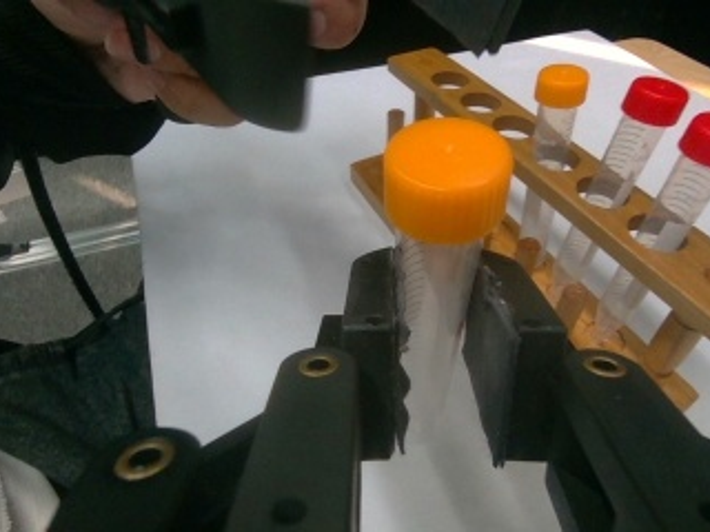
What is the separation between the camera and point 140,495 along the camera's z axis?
52 mm

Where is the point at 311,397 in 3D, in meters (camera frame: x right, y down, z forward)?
(-0.005, 0.017, 0.062)

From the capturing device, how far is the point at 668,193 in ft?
0.562

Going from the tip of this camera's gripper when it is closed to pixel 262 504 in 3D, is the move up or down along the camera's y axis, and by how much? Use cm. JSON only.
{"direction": "down", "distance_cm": 1.7}

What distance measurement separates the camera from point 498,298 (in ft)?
0.263

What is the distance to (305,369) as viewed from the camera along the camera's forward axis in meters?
0.069

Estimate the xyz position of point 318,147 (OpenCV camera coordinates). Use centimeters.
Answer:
(-2.9, -9.5, 38.9)

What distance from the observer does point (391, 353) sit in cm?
7.3

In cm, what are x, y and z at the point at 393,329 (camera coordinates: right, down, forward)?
(0.6, 1.0, 7.4)

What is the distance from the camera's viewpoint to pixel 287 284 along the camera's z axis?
0.949 feet

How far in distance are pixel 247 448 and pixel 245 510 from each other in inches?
0.84

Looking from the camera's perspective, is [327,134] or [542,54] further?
[542,54]

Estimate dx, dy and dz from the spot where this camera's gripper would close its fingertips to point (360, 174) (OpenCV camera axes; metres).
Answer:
(-0.012, -0.071, 0.227)

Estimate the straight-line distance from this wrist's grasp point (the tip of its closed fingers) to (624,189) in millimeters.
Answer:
132

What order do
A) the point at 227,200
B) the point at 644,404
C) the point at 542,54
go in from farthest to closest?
the point at 542,54
the point at 227,200
the point at 644,404

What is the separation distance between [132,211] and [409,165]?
1.432 metres

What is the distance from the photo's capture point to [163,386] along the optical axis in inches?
9.69

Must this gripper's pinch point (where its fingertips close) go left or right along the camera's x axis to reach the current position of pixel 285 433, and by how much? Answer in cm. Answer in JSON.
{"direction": "left", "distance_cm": 2.4}

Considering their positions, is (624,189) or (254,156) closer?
(624,189)

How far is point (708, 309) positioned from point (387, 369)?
0.144 metres

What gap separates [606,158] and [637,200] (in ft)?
0.076

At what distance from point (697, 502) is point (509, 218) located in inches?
10.42

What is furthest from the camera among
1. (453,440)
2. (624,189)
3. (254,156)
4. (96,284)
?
(96,284)

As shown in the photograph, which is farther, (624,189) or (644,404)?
(624,189)

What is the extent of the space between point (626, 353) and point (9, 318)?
127.0cm

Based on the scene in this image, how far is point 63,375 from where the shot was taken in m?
0.315

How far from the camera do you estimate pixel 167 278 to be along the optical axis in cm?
29.8
